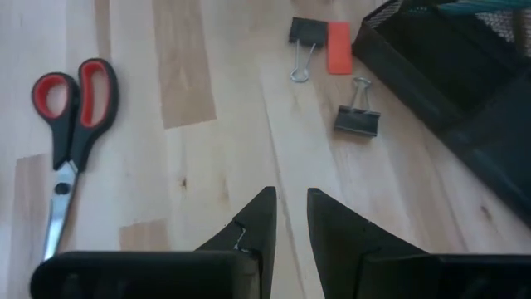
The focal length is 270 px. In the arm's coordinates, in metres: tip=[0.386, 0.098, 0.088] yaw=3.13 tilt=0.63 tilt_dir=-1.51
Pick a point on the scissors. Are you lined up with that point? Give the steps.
Scissors: at (71, 116)
Spot straight below the gripper: (287, 209)
Gap right in the image ≈ -0.182 m
Gap up in the image ≈ 0.077 m
Image right, in the arm's axes = (cos(yaw), sin(yaw)) = (cos(3.13), sin(3.13)) = (-1.000, 0.012)
Image up, in the arm's axes = (-sin(yaw), cos(yaw)) = (-0.012, -1.000)
Move = gap right * image right + gap up * image up = -0.182 * (-1.000, 0.012) + 0.077 * (-0.012, -1.000) = (0.181, -0.079) m
New position = tip + move = (0.386, 0.098) + (0.181, -0.079) = (0.567, 0.019) m
Distance to move = sqrt(0.181^2 + (-0.079)^2) = 0.197 m
Lined up (within 0.02 m)? 0.197 >= 0.02, so no
